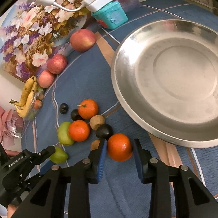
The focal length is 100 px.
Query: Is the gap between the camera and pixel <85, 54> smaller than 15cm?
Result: no
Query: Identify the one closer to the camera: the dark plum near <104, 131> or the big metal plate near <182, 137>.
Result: big metal plate
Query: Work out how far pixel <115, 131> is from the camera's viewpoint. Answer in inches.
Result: 6
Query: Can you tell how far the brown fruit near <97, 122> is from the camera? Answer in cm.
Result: 16
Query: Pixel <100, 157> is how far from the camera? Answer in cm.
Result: 8
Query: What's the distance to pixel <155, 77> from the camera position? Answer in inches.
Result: 6
